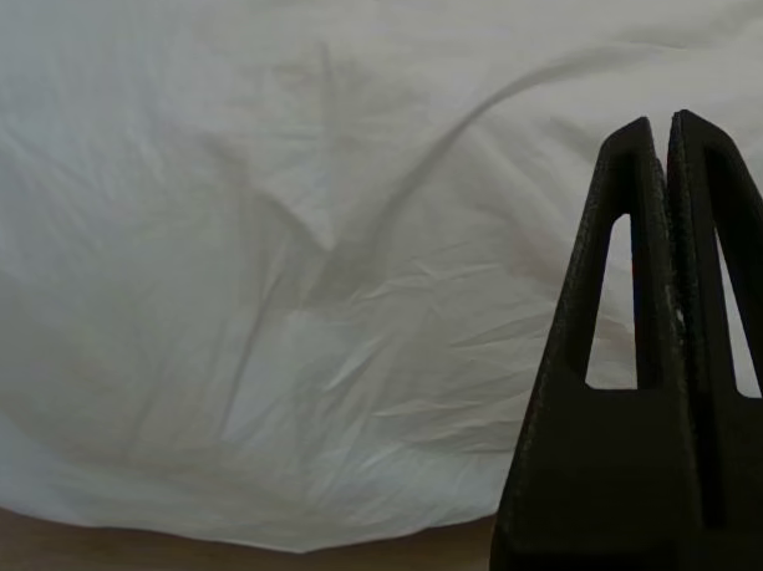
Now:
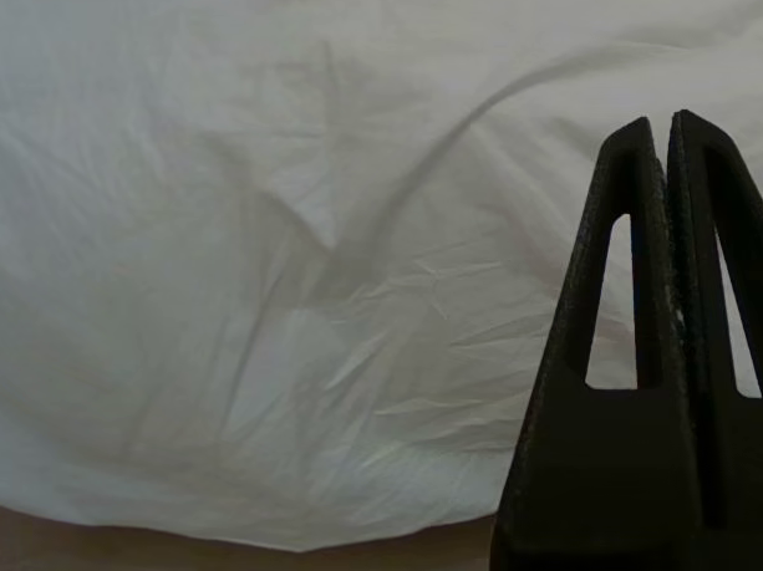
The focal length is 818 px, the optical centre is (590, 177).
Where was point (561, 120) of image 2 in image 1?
[559, 121]
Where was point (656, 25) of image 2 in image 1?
[654, 26]
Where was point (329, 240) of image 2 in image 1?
[327, 242]
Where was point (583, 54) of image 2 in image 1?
[580, 55]
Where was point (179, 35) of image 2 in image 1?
[178, 37]
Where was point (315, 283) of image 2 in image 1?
[314, 284]
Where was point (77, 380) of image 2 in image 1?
[77, 381]
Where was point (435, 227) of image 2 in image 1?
[433, 228]
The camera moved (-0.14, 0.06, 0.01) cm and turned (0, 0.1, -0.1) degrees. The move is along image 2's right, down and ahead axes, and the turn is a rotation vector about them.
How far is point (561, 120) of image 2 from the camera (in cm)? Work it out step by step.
Same point in image 1: (559, 121)
Lens distortion: small
Corrected for the turn = (559, 121) rotated by (0, -0.1, 0.1) degrees = (558, 121)
Disparity in x = 558 - 561 = -3 px, too small to triangulate
Estimated depth ≈ 41.7 cm
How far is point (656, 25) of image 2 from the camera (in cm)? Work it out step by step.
Same point in image 1: (654, 26)
Lens distortion: small
Corrected for the turn = (654, 26) rotated by (0, -0.1, 0.1) degrees = (653, 26)
Disparity in x = 653 - 656 = -3 px, too small to triangulate
Estimated depth ≈ 43.3 cm
